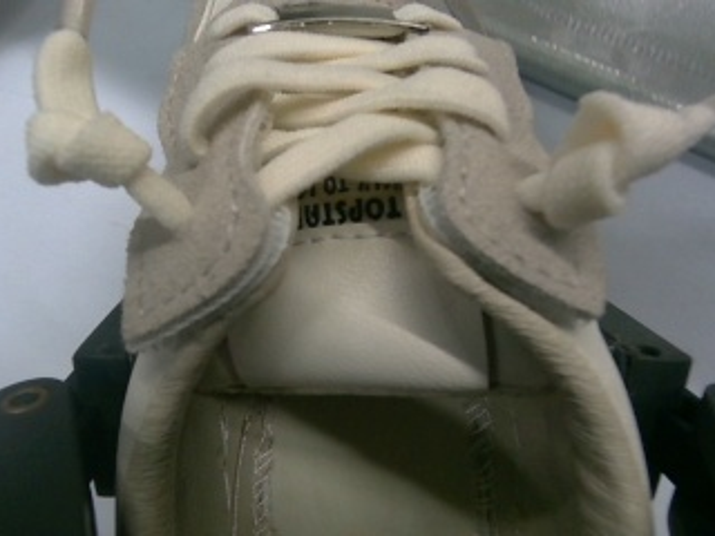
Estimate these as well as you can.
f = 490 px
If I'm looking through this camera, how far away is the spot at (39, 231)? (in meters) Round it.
0.13 m.
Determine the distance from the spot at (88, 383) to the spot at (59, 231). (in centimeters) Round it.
8 cm.
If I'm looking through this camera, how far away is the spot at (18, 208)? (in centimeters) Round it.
13 cm.
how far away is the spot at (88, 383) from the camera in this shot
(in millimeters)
68 mm.
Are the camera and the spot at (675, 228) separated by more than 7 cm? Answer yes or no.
Yes.
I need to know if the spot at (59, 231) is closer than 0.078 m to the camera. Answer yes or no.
No.
